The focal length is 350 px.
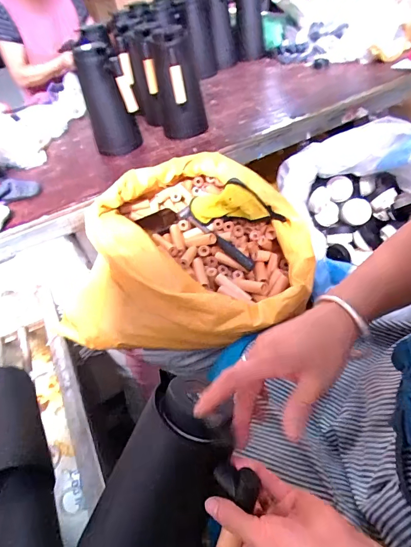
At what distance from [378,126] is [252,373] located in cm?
76.6

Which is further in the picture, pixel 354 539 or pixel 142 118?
pixel 142 118

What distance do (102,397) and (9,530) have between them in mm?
545

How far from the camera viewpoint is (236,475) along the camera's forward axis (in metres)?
0.332

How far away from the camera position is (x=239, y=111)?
1.039 m

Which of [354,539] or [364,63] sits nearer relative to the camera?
[354,539]

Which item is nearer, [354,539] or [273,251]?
[354,539]

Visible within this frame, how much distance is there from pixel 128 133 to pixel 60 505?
92.5 cm

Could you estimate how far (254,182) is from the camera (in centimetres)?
74.6

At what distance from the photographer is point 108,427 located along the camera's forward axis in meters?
1.024

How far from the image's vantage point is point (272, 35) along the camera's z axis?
48.34 inches

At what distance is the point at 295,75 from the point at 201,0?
363 millimetres

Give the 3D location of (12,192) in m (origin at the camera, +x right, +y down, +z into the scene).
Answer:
(-0.468, -0.196, 0.860)

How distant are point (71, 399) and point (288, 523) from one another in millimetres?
456

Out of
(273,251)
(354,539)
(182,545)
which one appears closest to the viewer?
(354,539)

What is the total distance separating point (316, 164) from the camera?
0.866 m

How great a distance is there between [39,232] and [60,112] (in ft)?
2.653

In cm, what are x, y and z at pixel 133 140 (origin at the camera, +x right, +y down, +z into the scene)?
(-20.4, -38.0, 101.3)

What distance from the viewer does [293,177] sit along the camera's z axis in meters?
0.868

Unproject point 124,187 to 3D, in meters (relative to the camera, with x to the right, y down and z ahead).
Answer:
(-0.174, -0.186, 0.765)

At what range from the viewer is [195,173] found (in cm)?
81.6

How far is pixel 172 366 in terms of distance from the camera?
29.98 inches

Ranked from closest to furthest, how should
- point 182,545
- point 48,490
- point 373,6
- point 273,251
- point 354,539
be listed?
point 354,539
point 182,545
point 48,490
point 273,251
point 373,6
